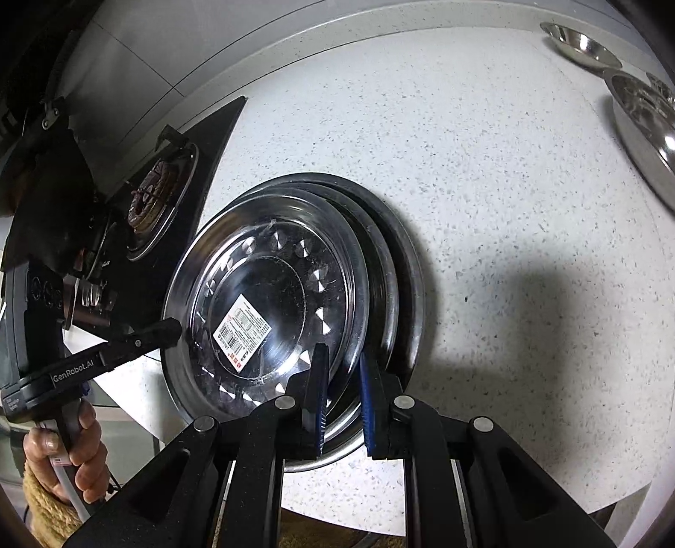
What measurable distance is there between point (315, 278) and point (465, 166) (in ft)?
0.402

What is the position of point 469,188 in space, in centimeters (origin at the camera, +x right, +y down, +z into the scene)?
(8.2, -5.4, 14.3)

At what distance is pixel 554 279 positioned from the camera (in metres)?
0.107

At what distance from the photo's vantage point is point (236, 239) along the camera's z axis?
179mm

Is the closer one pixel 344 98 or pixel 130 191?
pixel 344 98

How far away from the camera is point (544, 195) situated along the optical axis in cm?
12.0

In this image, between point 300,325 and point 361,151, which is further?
point 361,151

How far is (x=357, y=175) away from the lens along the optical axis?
181mm

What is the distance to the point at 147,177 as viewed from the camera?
326mm

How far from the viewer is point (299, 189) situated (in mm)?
155

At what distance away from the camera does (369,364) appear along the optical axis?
0.099 m

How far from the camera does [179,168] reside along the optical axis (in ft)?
0.982

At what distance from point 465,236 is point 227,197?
8.62 inches

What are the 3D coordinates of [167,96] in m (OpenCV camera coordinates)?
(-0.341, -0.362, 0.351)

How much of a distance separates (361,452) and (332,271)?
0.331 ft

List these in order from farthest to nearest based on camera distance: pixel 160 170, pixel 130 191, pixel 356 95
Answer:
1. pixel 130 191
2. pixel 160 170
3. pixel 356 95

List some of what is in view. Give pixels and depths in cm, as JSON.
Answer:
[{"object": "barcode sticker", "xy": [242, 332], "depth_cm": 15.1}]

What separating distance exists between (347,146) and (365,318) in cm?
14.9
